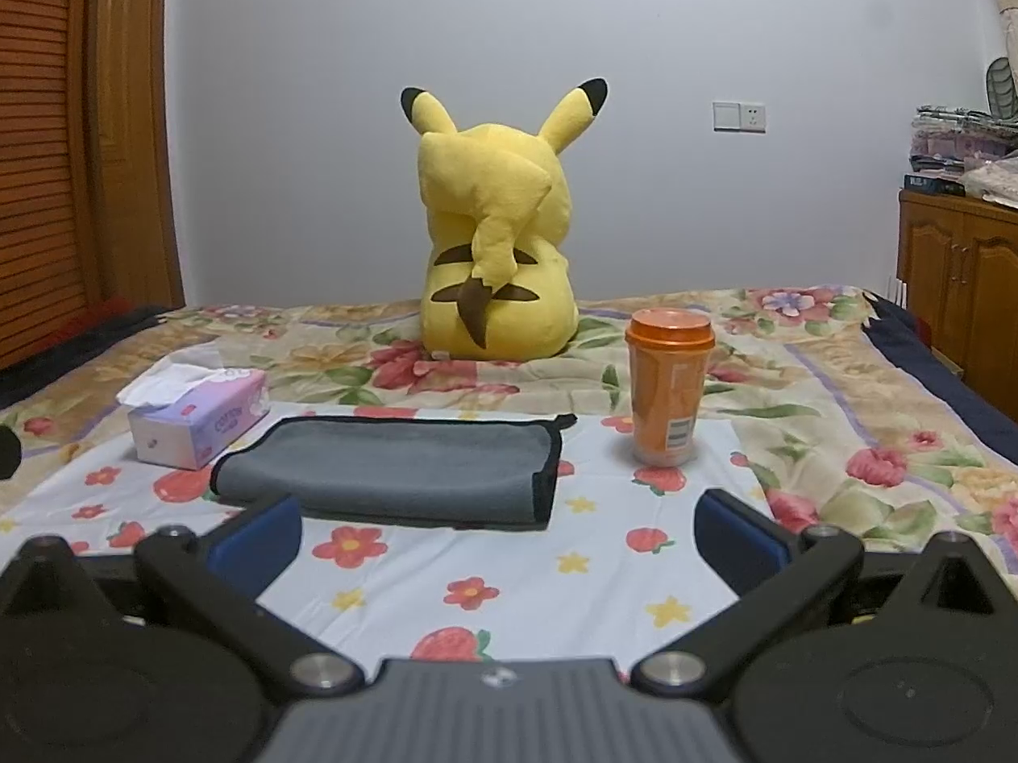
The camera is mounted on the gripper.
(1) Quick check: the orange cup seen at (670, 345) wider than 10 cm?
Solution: No.
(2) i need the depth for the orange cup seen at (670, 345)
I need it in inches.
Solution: Approx. 19.5 in.
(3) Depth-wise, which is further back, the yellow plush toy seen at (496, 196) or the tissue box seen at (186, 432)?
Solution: The yellow plush toy.
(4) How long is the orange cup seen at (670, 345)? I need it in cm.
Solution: Approx. 14.5 cm.
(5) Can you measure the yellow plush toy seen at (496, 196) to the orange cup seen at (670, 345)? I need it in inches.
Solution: Approx. 15.7 in.
